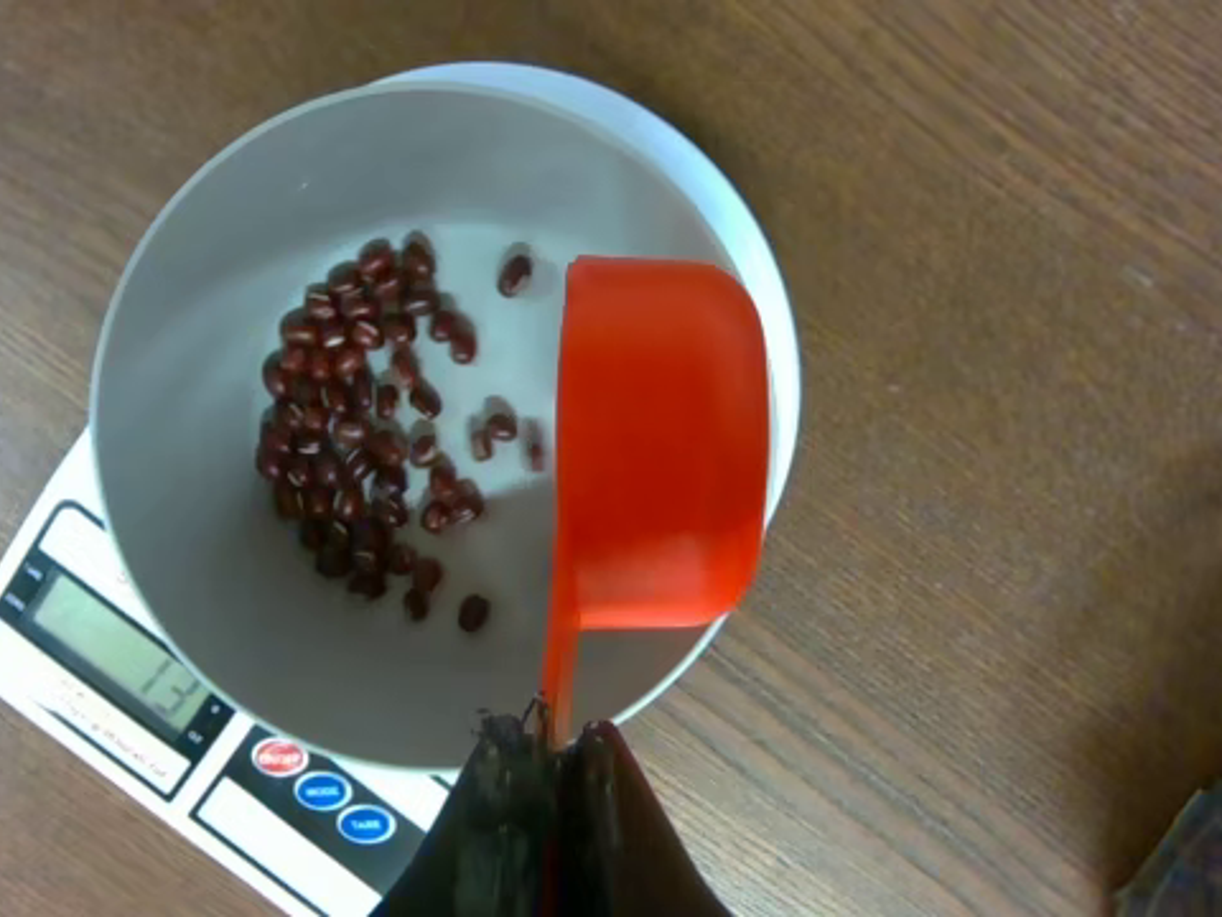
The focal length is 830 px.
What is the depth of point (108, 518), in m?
0.144
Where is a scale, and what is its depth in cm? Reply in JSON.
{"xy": [309, 818], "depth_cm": 21.9}
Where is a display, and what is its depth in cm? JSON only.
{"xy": [72, 615], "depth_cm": 21.6}
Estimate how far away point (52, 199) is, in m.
0.228
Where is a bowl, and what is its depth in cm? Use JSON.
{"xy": [462, 164], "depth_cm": 15.9}
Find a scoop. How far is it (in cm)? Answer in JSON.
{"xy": [660, 383], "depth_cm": 9.7}
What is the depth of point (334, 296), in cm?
18.2
